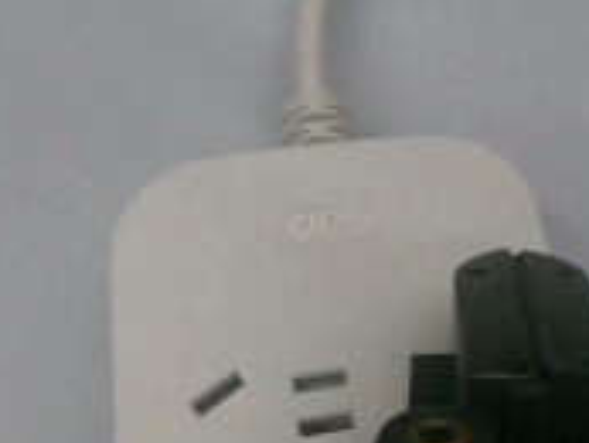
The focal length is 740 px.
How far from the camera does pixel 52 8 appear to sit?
0.182 m

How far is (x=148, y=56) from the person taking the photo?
6.88 inches

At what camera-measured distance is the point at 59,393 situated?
140 mm

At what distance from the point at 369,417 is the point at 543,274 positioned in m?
0.033

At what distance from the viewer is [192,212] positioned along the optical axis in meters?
0.120

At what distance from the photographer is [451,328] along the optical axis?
107 mm

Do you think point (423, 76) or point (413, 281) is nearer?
point (413, 281)

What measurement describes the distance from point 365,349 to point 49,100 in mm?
98

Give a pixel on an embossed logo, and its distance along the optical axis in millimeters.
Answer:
(331, 223), 118 millimeters

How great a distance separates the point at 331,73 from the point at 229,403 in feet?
0.294

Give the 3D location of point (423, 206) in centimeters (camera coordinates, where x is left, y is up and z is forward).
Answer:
(-2.1, 0.3, 11.8)

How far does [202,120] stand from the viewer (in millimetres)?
166

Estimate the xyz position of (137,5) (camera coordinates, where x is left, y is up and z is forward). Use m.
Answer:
(0.034, 0.049, 0.182)

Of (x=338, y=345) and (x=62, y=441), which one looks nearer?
(x=338, y=345)

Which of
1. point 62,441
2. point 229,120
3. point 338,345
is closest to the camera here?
point 338,345

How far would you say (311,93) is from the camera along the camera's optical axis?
0.465 feet

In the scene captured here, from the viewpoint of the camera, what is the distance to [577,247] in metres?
0.148

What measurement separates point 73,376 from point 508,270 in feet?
0.282

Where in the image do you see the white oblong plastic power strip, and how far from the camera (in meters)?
(274, 356), 0.108 meters
